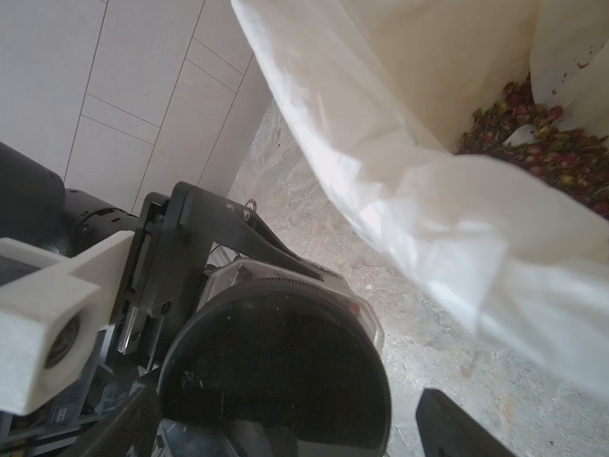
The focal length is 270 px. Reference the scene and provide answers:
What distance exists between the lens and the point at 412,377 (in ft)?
1.072

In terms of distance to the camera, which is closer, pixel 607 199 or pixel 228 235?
pixel 228 235

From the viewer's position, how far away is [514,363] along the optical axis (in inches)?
10.75

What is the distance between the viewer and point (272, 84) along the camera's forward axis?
0.301 feet

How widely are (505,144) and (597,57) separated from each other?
0.076 meters

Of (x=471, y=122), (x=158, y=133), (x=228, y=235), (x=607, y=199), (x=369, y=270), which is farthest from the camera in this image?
(x=158, y=133)

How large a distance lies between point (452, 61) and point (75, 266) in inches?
11.91

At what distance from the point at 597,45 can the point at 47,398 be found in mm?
376

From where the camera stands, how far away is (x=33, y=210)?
0.153m

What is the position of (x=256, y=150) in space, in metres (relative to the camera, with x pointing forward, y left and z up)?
(0.632, 0.116, 0.164)

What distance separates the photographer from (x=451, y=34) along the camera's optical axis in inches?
9.20

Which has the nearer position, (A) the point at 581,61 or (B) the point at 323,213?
(A) the point at 581,61

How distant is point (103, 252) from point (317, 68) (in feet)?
0.388

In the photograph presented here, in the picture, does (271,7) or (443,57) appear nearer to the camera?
(271,7)

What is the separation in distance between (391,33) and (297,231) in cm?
32.9

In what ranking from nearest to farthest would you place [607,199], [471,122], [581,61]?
[581,61] < [607,199] < [471,122]

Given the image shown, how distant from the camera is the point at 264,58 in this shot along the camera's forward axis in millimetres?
95

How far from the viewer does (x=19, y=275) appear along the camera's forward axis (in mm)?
85

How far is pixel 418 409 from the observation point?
10.0 cm

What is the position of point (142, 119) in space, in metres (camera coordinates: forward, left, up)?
(0.566, 0.345, 0.212)

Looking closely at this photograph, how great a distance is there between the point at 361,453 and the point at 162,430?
7.4 cm

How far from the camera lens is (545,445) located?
0.247 m

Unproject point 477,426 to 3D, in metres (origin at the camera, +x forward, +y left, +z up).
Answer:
(0.076, -0.048, -0.052)
